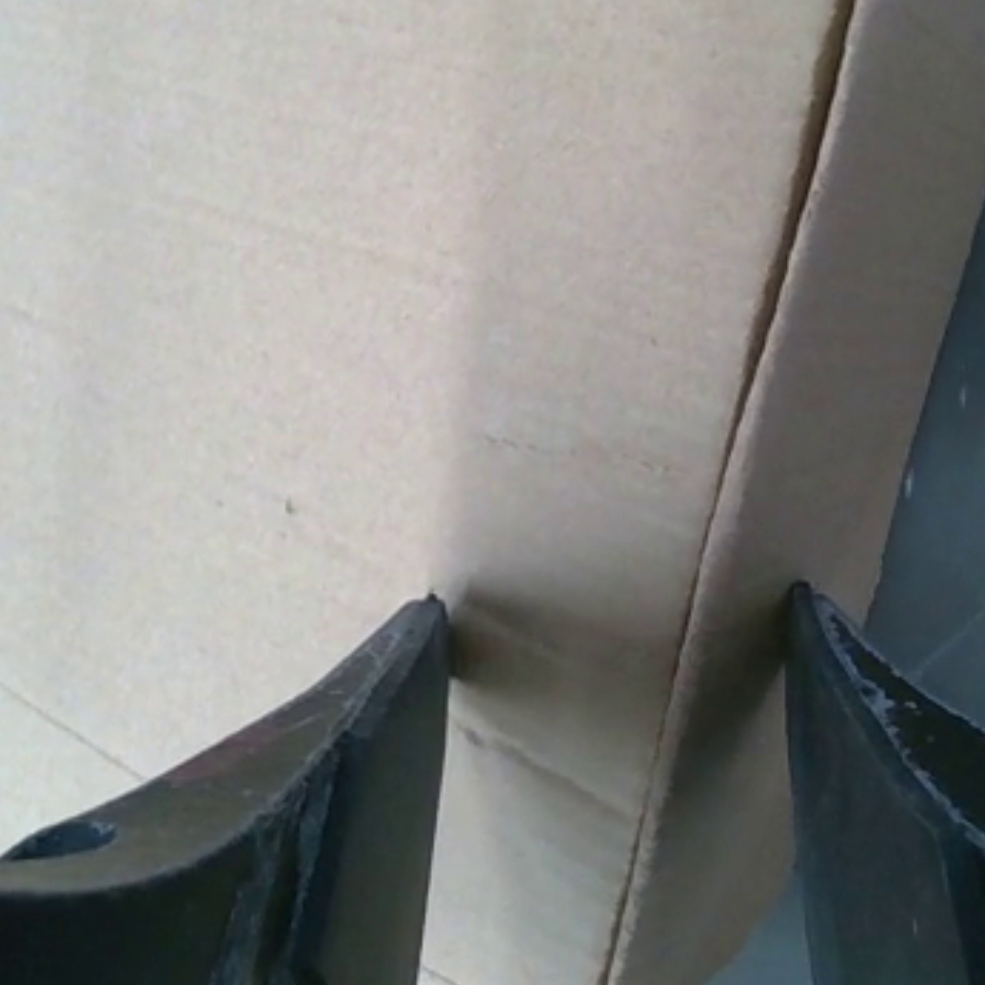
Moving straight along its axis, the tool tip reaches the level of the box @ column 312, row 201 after 5 centimetres.
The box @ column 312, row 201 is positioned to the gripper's left.
